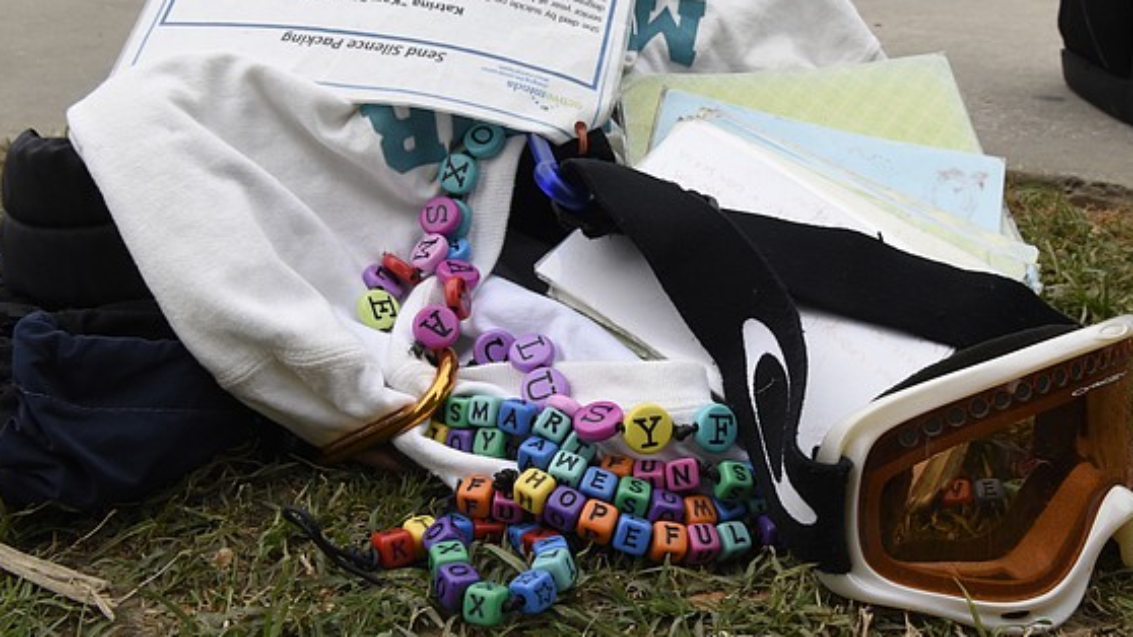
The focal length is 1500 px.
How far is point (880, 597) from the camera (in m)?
0.625
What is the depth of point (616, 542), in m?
0.652
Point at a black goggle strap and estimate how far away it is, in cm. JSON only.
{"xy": [770, 331], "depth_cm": 67.7}
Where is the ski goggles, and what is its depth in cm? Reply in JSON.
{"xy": [995, 483], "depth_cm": 63.9}
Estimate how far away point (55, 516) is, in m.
0.676
